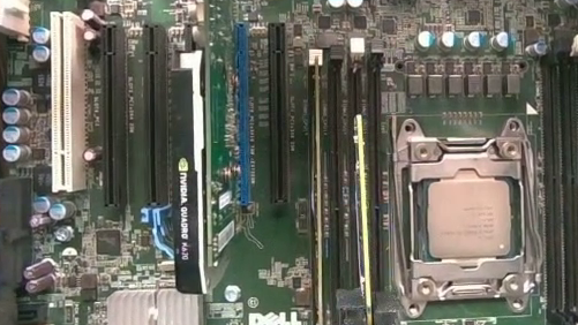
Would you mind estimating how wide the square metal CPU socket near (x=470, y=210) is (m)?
0.044 meters
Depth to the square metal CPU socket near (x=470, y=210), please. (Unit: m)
0.233 meters
